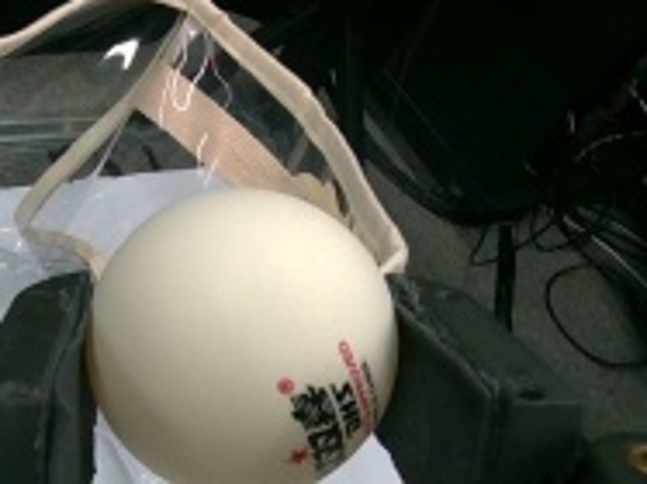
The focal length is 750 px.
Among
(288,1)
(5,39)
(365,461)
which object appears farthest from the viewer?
(288,1)

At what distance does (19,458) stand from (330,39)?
4.914ft

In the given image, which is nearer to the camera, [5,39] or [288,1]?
[5,39]

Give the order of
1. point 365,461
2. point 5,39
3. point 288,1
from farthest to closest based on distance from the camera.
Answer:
point 288,1
point 365,461
point 5,39

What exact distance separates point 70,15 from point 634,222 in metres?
1.900

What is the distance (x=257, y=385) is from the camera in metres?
0.072

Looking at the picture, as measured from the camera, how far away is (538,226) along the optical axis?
1.834 m

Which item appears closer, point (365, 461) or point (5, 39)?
point (5, 39)

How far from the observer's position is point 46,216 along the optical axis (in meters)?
0.380

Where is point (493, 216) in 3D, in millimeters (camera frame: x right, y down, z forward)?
(352, -52, 1725)

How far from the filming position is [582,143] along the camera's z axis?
1.836 metres

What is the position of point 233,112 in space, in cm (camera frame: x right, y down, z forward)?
(-4.2, -6.0, 34.9)

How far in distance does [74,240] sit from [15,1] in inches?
35.16

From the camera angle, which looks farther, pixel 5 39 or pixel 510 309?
pixel 510 309

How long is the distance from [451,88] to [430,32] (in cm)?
12.1

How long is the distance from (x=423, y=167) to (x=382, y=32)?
0.337 m

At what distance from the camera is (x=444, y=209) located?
1701 millimetres

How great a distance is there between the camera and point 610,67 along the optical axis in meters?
1.502

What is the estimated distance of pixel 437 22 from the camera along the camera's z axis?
61.49 inches

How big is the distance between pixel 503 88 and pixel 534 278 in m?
0.415

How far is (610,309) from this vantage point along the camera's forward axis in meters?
1.755

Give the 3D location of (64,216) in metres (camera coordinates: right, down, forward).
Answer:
(-0.141, -0.015, 0.394)

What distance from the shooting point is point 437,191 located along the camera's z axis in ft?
5.607
